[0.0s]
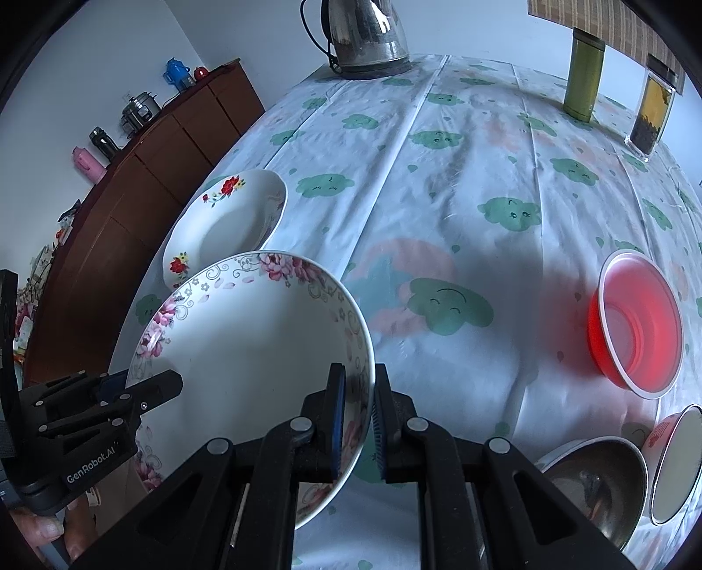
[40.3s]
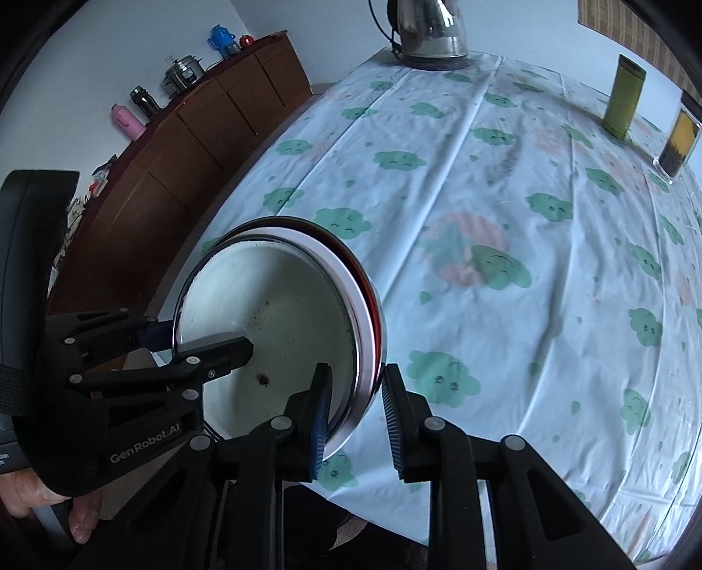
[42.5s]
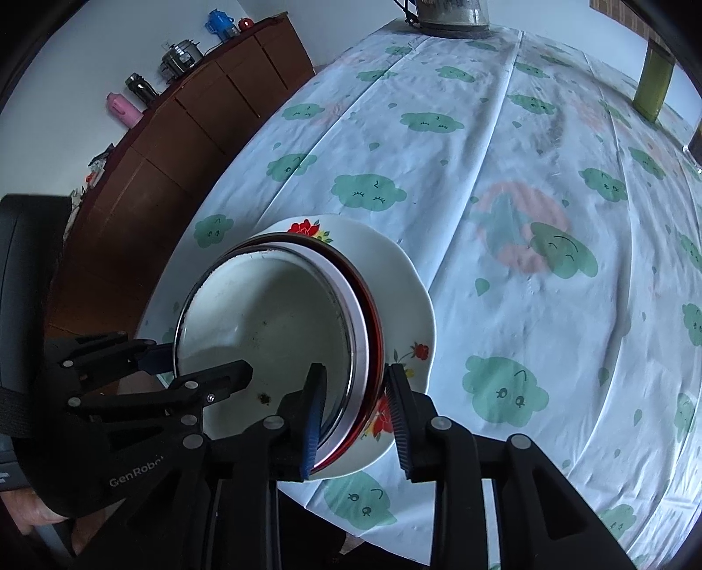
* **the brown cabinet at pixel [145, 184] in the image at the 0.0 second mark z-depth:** 1244 mm
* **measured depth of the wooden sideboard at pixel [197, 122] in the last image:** 1249 mm
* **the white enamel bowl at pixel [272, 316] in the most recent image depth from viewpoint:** 160 mm
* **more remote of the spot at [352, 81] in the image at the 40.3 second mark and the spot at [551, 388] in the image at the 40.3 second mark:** the spot at [352, 81] in the image at the 40.3 second mark
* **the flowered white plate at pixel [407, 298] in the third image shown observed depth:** 151 mm
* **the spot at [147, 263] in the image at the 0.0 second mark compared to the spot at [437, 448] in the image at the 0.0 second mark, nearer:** the spot at [437, 448] in the image at the 0.0 second mark
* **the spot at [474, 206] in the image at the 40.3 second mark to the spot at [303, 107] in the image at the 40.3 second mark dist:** 2402 mm
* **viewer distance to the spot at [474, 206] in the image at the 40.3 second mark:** 266 mm
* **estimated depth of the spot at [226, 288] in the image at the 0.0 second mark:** 170 mm
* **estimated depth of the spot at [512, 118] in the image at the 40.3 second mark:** 305 mm
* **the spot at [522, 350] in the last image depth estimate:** 158 mm
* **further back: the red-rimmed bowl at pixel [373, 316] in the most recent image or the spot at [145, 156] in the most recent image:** the spot at [145, 156] in the most recent image
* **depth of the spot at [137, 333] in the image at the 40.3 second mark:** 125 mm
